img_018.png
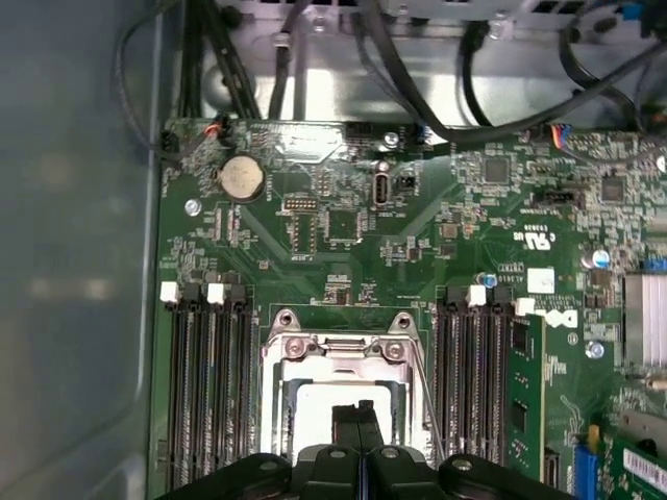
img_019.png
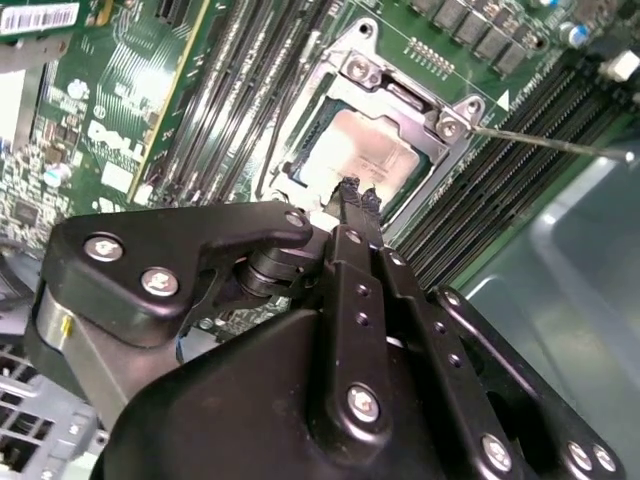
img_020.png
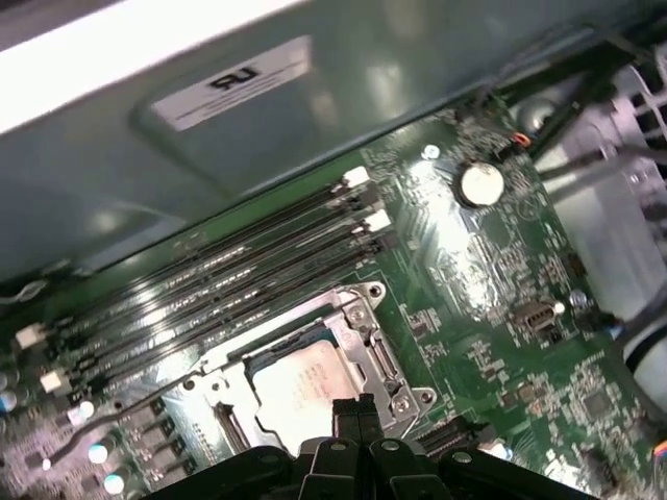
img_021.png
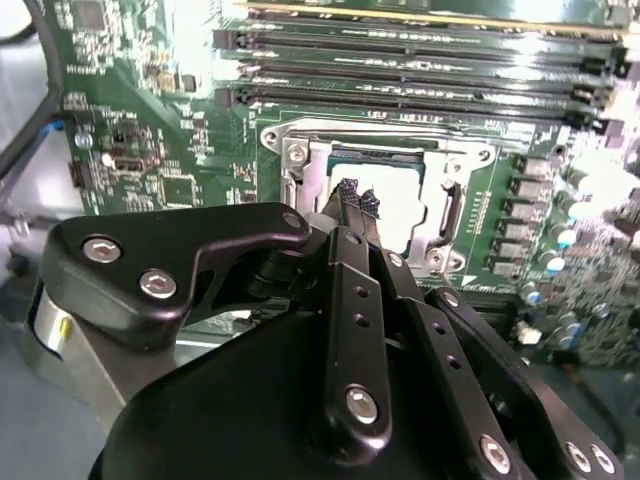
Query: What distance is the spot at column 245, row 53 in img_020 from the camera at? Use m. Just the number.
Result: 0.068
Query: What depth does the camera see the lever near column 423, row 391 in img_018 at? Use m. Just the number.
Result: 0.194
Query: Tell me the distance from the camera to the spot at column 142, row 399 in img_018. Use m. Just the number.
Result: 0.188
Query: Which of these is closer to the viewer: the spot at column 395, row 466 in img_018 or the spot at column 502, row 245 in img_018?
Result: spot at column 395, row 466 in img_018
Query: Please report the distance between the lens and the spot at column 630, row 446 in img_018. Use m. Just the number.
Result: 0.165
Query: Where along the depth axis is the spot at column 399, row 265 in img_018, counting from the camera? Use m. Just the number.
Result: 0.199
